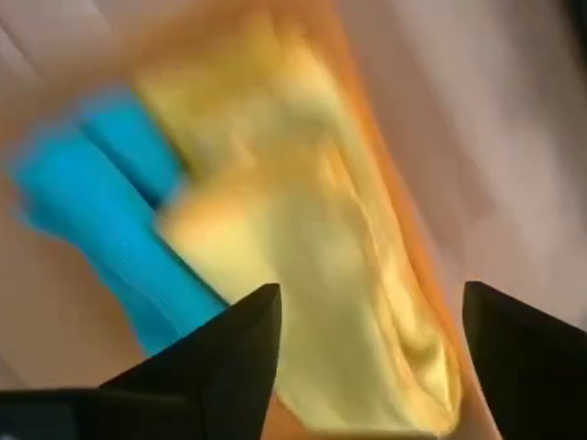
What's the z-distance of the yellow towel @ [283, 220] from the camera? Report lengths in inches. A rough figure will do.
7
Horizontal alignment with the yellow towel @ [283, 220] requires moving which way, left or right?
left
